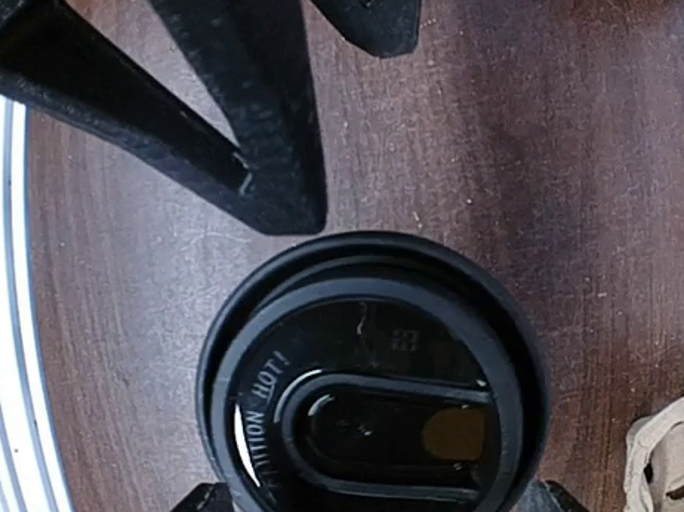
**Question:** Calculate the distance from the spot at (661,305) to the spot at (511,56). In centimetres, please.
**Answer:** 14.2 centimetres.

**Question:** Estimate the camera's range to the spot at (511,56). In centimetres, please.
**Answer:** 21.8 centimetres.

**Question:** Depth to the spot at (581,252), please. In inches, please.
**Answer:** 8.5 inches.

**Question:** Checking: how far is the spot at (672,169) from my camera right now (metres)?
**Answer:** 0.209 metres.

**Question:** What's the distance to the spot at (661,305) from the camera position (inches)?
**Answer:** 8.3 inches.

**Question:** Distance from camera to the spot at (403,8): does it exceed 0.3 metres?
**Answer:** No.

